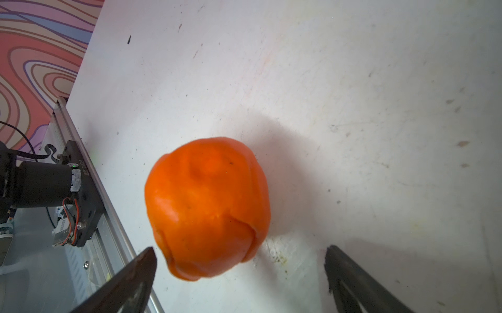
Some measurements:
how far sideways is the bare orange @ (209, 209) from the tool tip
Close to 1.5 cm to the left.
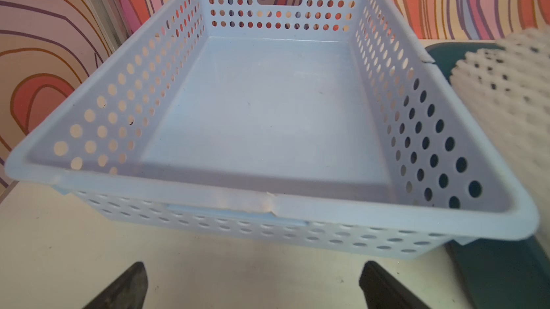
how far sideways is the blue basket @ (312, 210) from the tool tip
Close to 2.5 cm to the right.
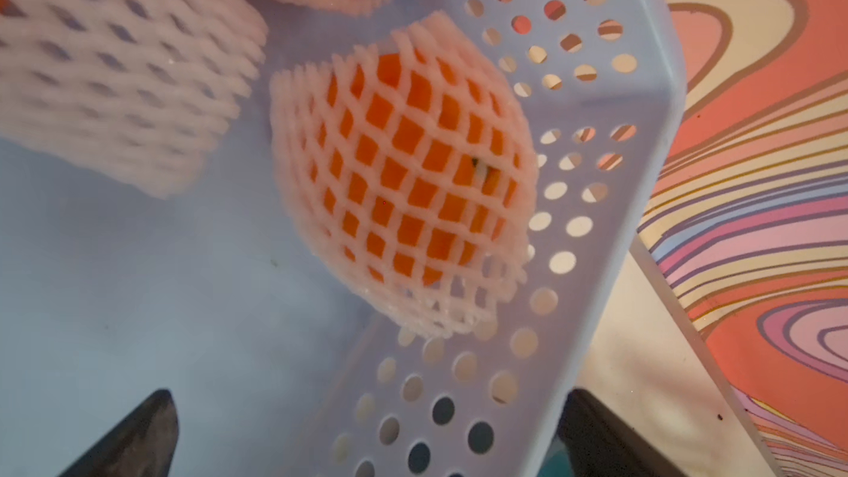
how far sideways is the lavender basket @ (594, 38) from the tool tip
Close to 8.8 cm to the right.
